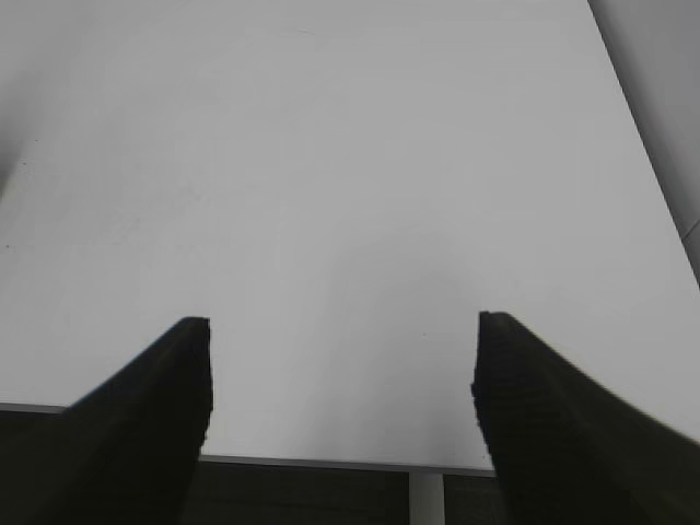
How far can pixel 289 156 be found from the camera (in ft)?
1.544

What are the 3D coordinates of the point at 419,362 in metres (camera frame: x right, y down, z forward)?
(0.045, 0.081, 0.362)

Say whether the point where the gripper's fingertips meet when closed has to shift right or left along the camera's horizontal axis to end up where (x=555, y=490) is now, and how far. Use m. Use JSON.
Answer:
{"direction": "right", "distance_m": 0.032}

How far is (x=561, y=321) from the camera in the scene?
38.3 cm

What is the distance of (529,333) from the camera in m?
0.107

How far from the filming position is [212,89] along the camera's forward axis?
52.1 cm

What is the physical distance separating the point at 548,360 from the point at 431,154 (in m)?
0.397

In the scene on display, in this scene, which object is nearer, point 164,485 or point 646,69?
point 164,485

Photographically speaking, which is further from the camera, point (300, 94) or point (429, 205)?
point (300, 94)

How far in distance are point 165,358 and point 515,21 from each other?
614 millimetres

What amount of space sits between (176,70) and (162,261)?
23.1cm

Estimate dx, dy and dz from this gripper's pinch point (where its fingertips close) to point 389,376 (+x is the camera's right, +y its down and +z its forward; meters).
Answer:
(0.026, 0.063, 0.234)

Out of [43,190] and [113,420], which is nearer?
[113,420]

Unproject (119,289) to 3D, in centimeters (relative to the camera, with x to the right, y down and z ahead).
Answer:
(-16.7, 3.3, 38.8)

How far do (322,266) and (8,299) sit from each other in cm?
22.2

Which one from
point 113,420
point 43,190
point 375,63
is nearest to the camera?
point 113,420

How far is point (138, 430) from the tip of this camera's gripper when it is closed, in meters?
0.050

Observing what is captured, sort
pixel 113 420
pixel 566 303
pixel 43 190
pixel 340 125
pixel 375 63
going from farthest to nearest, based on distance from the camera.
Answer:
1. pixel 375 63
2. pixel 340 125
3. pixel 43 190
4. pixel 566 303
5. pixel 113 420

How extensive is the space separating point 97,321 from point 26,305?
0.174 ft

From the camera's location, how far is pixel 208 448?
1.070 feet

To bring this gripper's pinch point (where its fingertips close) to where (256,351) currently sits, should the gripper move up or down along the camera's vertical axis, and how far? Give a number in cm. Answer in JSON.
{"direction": "down", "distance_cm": 4.8}

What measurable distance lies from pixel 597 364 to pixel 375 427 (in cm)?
15.7

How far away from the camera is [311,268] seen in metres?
0.404

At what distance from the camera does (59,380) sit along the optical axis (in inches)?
13.69

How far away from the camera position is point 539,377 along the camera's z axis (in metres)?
0.090

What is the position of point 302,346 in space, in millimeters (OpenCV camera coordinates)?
(-34, 71, 366)

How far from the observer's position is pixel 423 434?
13.17 inches
